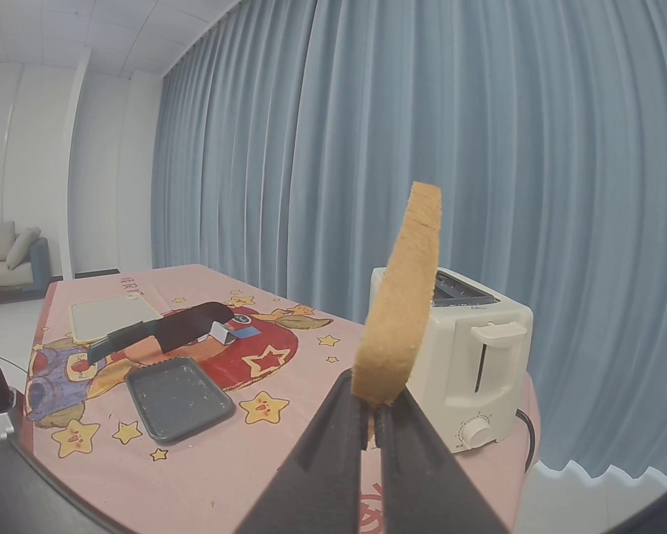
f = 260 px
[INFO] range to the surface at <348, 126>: 109cm.
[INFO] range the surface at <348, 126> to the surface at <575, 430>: 160cm.
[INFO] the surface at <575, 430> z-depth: 63cm.
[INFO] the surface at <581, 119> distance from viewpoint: 50cm.
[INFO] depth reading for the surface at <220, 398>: 31cm.
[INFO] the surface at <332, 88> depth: 106cm.
